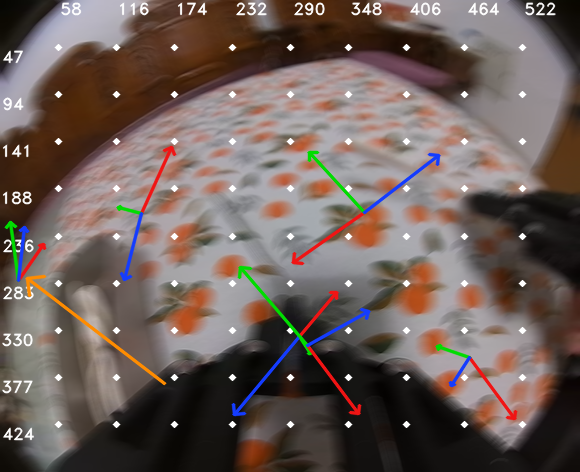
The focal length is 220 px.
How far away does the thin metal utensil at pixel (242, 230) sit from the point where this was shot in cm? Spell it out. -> Twenty centimetres
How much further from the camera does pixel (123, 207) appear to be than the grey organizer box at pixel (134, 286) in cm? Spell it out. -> Nine centimetres
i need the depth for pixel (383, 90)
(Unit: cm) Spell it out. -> Thirty-three centimetres
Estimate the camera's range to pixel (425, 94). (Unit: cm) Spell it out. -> Thirty-two centimetres
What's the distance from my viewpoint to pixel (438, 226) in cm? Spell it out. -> Seventeen centimetres
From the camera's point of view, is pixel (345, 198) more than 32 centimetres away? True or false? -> False
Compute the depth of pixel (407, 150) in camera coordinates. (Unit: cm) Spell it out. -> Twenty-three centimetres
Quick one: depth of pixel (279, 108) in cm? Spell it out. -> Thirty-two centimetres
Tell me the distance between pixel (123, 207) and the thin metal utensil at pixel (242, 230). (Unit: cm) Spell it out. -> Twenty-one centimetres
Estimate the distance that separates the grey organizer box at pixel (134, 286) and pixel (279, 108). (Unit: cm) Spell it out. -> Thirty-three centimetres
